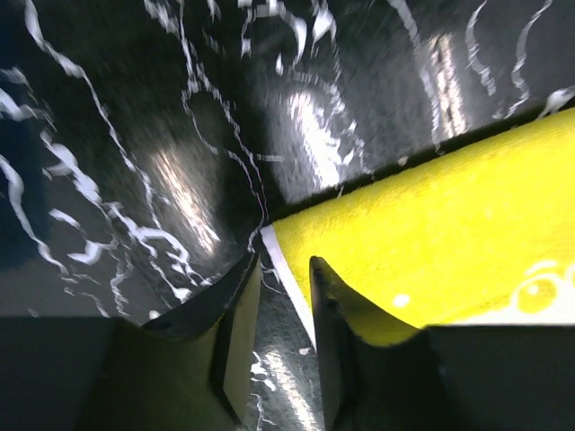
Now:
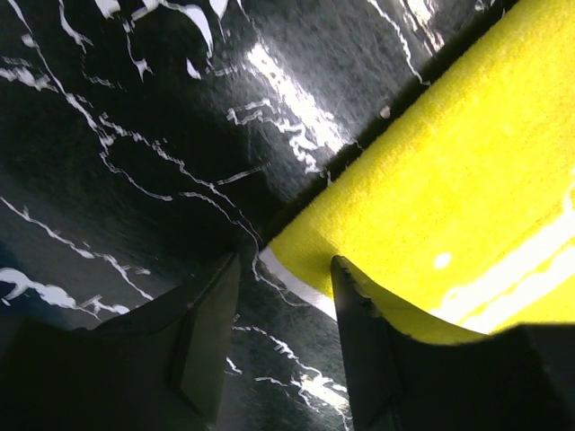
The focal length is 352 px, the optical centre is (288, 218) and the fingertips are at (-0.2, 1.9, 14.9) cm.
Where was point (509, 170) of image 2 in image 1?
[478, 247]
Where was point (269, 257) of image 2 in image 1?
[268, 234]
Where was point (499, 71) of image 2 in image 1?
[496, 164]
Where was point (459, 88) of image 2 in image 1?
[463, 163]
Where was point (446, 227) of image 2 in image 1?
[414, 273]
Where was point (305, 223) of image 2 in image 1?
[309, 216]
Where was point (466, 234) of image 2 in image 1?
[428, 287]
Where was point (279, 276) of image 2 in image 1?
[269, 253]
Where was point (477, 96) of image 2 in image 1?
[474, 175]
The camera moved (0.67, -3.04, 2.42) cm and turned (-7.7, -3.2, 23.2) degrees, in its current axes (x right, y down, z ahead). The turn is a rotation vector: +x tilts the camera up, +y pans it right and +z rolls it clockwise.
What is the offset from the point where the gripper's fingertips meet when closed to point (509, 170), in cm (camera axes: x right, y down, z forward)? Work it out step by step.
In image 1: (478, 247)
Lens distortion: small
Without the rotation = (478, 247) rotated by (7.7, 3.2, -23.2) degrees = (493, 116)
Parallax in y = 116 − 170 = -54 px
Pixels from centre = 116 − 218 = -102 px
Depth = (focal length × move down − pixels from centre × move ahead) / parallax = (352 × (-3.04) − (-102) × 2.42) / (-54) = (-1070.08 − (-246.84)) / (-54) = -823.24 / (-54) = 15.2 cm
Right of the camera ≈ 9.7 cm
Down from the camera ≈ -2.1 cm
From the fingertips = (right, down, depth) − fingertips = (9.7, -2.1, 15.2) − (-0.2, 1.9, 14.9) = (9.9, -4.0, 0.3) cm
If I closed now, would that point be between the fingertips? no
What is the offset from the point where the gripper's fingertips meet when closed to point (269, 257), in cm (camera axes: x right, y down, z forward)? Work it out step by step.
In image 1: (268, 234)
Lens distortion: small
Without the rotation = (268, 234) rotated by (7.7, 3.2, -23.2) degrees = (286, 191)
Parallax in y = 191 − 257 = -66 px
Pixels from centre = 191 − 218 = -27 px
Depth = (focal length × move down − pixels from centre × move ahead) / parallax = (352 × (-3.04) − (-27) × 2.42) / (-66) = (-1070.08 − (-65.34)) / (-66) = -1004.74 / (-66) = 15.2 cm
Right of the camera = (x − centre x) × depth / focal length = (269 − 288) × 15.2 / 352 = -0.8 cm
Down from the camera = (y − centre y) × depth / focal length = (257 − 218) × 15.2 / 352 = 1.7 cm
From the fingertips = (right, down, depth) − fingertips = (-0.8, 1.7, 15.2) − (-0.2, 1.9, 14.9) = (-0.6, -0.2, 0.3) cm
If I closed now, would that point be between the fingertips? yes
